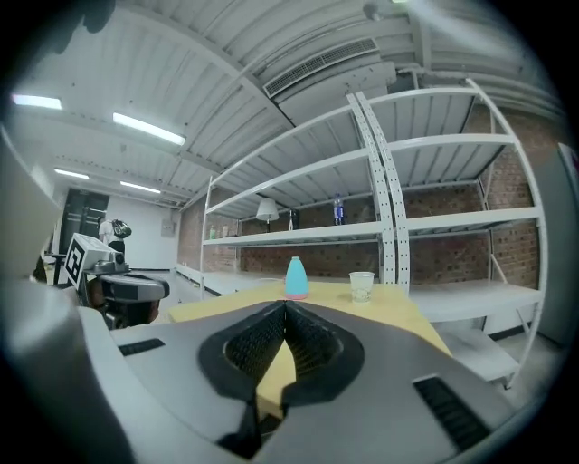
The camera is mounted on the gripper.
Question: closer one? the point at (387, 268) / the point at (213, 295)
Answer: the point at (387, 268)

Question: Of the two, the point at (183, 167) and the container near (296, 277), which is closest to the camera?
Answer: the container near (296, 277)

